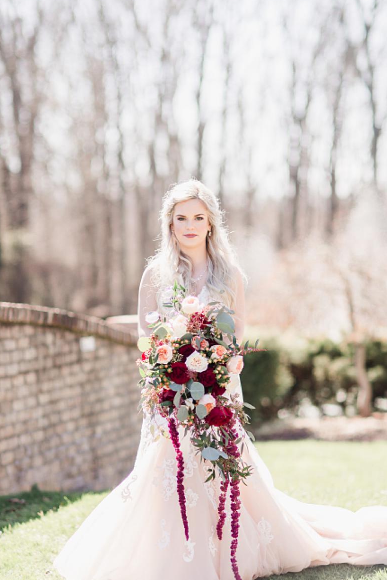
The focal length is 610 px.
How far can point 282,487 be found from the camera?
17.6 ft

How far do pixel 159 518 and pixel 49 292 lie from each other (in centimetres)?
2015

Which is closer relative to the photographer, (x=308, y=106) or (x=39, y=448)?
(x=39, y=448)

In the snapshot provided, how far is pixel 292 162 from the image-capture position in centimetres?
2268

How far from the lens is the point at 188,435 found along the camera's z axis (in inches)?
124

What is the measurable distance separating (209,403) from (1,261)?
17662 millimetres

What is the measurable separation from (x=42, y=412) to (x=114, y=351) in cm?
160

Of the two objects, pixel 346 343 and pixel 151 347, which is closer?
pixel 151 347

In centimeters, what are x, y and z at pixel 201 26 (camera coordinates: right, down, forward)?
(27, -926, 2149)

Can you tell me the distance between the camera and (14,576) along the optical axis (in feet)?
11.4

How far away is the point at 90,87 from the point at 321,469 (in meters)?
18.9

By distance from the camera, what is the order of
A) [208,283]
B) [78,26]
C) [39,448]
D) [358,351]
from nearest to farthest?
1. [208,283]
2. [39,448]
3. [358,351]
4. [78,26]

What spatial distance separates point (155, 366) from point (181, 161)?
20.4m

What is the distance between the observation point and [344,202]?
22861 mm

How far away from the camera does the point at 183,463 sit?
3.00 metres

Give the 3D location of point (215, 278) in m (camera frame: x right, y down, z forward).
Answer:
(0.13, -0.06, 3.46)

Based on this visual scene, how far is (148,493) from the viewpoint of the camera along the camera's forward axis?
309cm

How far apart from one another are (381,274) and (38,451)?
697 cm

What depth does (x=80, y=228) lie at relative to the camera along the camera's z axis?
959 inches

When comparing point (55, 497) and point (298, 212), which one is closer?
point (55, 497)

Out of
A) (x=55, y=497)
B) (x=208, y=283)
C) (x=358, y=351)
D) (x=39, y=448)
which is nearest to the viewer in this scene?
(x=208, y=283)

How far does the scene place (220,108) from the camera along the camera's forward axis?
22043mm

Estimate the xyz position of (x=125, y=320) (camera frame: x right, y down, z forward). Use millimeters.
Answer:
(-1013, 453, 9114)
